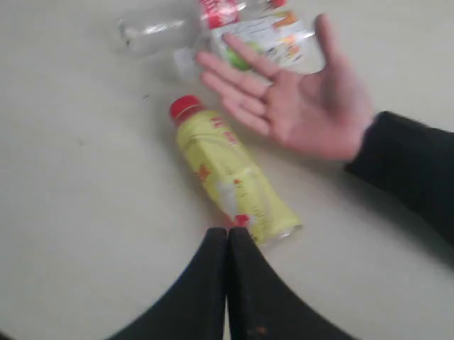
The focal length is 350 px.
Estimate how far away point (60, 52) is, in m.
0.511
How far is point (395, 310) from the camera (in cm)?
34.1
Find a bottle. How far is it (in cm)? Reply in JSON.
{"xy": [234, 182], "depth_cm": 33.9}
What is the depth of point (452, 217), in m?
0.290
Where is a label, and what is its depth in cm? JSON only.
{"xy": [220, 13], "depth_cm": 46.7}
